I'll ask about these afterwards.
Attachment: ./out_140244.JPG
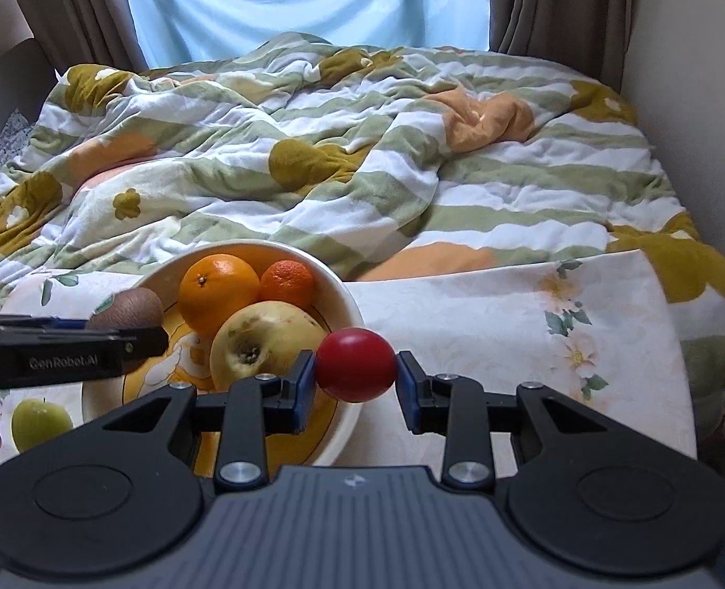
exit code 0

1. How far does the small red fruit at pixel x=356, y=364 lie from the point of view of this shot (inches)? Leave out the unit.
5.2
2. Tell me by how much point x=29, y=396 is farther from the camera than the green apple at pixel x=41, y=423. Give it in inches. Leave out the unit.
2.1
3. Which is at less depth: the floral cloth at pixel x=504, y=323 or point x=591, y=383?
point x=591, y=383
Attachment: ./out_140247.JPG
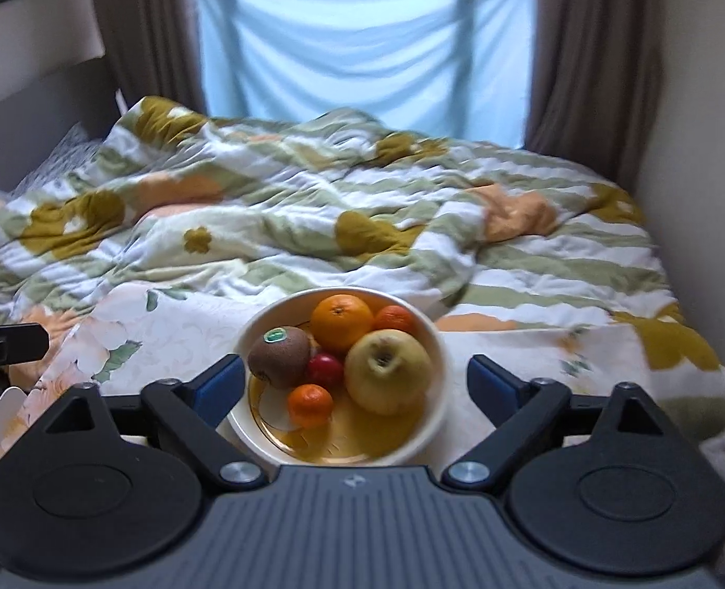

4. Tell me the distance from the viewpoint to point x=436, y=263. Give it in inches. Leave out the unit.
25.9
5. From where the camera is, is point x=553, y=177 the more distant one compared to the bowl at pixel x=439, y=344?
Yes.
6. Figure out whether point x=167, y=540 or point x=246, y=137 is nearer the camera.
point x=167, y=540
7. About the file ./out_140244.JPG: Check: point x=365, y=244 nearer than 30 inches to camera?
Yes.
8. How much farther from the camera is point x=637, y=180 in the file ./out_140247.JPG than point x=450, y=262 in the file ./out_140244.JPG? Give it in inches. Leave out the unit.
23.1
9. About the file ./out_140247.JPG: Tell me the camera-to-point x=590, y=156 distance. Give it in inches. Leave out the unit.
45.7
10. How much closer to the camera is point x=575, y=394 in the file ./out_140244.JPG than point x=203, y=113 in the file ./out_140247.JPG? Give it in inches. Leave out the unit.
44.7
